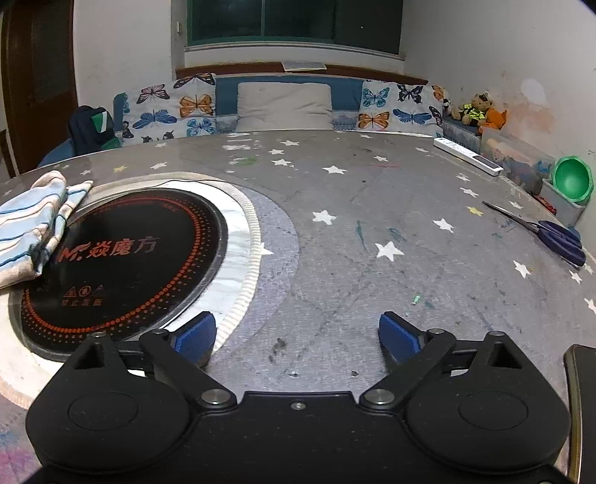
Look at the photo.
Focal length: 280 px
Query: How far back from the spot at pixel (206, 245) is the spot at pixel (139, 99) along the optical axis?
Result: 1093 mm
Query: Guess how far the spot at pixel (529, 298) is from the lens.
Result: 174 mm
Query: How far is the spot at pixel (529, 298) from the spot at pixel (139, 99)?
Result: 1878 mm
Query: In three-dimensional space, how far apart are the spot at pixel (206, 245) and the spot at pixel (409, 334)?
Result: 171 mm
Query: Quick check: how far is the spot at pixel (378, 266) from the spot at pixel (191, 209)?
Result: 186 mm
Query: Guess how far the spot at pixel (409, 334) is from the lens.
Result: 105 mm
Query: For this photo, is the spot at pixel (378, 266) or the spot at pixel (191, 209) closer to the camera?
Result: the spot at pixel (378, 266)
Query: Is the spot at pixel (250, 217) less than 200 mm away from where the picture was taken?
Result: no
